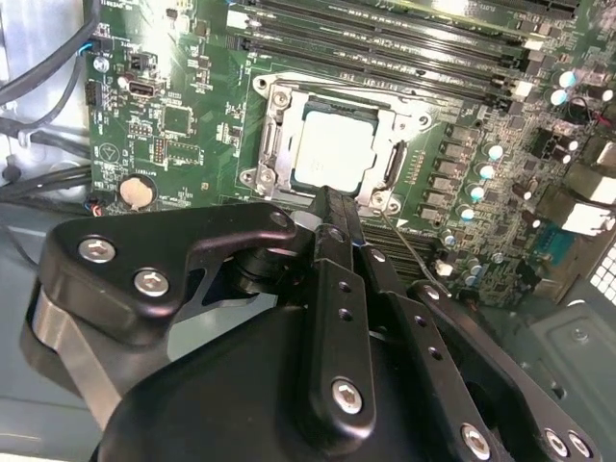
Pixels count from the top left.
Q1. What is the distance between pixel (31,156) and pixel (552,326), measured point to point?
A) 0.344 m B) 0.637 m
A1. A)

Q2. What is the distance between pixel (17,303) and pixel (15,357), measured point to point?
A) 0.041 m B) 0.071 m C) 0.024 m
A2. A)

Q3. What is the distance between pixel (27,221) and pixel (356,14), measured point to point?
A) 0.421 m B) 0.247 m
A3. B)

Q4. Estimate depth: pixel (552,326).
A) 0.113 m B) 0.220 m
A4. B)

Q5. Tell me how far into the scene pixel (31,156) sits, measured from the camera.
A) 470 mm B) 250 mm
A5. B)

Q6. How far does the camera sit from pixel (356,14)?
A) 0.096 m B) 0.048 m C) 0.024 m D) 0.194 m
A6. D)

